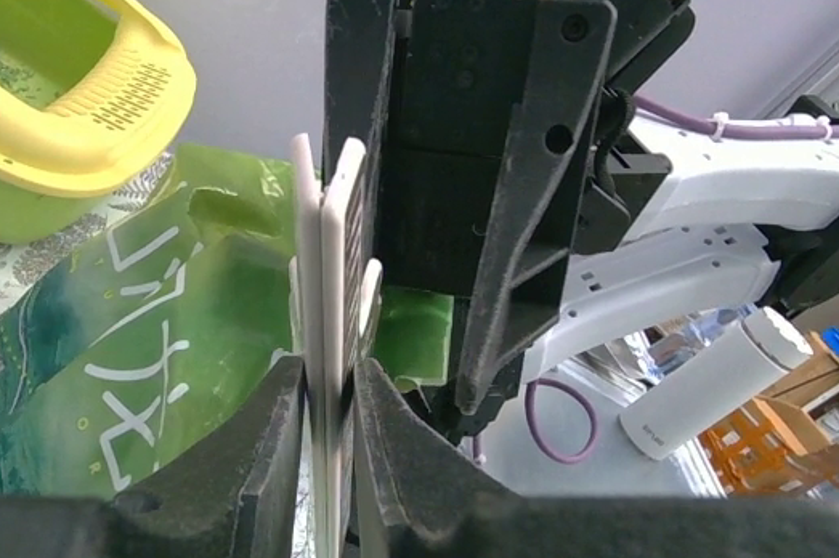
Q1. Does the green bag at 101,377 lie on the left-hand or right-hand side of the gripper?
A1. Left

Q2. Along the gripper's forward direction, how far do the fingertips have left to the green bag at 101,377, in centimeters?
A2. 3.5 cm

